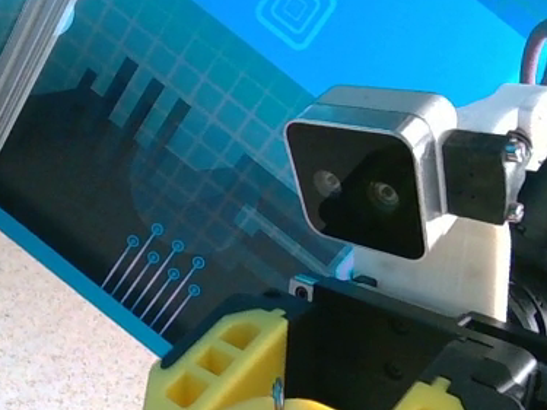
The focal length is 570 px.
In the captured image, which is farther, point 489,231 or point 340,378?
point 340,378

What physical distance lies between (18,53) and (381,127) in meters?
0.705

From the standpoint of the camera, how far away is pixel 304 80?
0.675 meters

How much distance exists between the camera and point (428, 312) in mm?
168

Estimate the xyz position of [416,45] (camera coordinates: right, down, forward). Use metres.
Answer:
(0.158, -0.175, 0.632)

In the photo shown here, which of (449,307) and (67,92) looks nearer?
(449,307)

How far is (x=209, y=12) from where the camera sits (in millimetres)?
680

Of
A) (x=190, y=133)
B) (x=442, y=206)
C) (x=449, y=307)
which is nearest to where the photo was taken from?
(x=442, y=206)

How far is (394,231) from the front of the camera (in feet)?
0.515

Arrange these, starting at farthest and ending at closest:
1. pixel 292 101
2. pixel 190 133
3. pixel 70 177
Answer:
pixel 70 177, pixel 190 133, pixel 292 101

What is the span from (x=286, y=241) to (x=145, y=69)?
0.283 m

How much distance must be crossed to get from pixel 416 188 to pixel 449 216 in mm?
19

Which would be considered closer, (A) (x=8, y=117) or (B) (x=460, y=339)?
(B) (x=460, y=339)

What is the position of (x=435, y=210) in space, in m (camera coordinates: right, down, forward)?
(0.043, 0.002, 0.150)

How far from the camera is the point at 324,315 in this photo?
0.602ft

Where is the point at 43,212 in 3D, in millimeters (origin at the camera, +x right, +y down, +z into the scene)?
(-334, 11, 822)

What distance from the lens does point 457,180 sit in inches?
5.72

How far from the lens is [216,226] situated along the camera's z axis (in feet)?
2.492

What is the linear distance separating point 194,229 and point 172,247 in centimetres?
4.4

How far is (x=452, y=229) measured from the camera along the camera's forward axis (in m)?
0.164

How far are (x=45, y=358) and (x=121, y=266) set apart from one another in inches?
7.28

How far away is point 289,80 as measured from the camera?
67.9 centimetres

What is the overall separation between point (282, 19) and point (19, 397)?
1.677 ft
